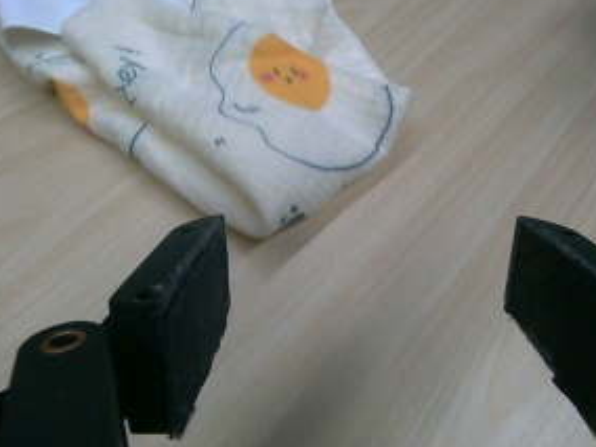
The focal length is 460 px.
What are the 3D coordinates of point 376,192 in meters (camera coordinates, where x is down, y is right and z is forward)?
(-0.014, 0.034, 0.194)

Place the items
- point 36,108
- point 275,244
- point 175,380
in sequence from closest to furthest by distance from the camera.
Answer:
point 175,380, point 275,244, point 36,108

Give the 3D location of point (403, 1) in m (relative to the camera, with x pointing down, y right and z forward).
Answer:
(-0.136, 0.065, 0.272)

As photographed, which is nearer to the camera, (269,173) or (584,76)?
(269,173)

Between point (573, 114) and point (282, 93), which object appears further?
point (573, 114)

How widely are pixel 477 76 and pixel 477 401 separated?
0.558 ft

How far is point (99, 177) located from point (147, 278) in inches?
5.13

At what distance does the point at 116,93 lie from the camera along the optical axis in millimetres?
187

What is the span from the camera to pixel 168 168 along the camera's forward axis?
176mm

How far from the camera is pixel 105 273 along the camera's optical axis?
168mm

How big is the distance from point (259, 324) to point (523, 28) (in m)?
0.240

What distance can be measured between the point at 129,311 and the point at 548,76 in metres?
0.259

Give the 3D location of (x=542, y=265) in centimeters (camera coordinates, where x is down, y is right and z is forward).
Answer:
(0.8, 4.8, 8.6)

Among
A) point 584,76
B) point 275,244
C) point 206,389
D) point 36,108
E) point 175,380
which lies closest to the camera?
point 175,380

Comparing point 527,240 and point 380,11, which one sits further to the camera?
point 380,11

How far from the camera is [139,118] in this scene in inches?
7.28

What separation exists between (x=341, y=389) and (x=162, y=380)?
0.303 feet

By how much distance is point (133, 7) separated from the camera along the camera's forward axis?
20.1 cm

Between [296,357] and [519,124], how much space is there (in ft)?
0.529

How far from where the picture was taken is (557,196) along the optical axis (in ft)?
0.653

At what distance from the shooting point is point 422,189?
196 mm

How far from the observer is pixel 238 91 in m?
0.179

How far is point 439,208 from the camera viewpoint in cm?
19.1
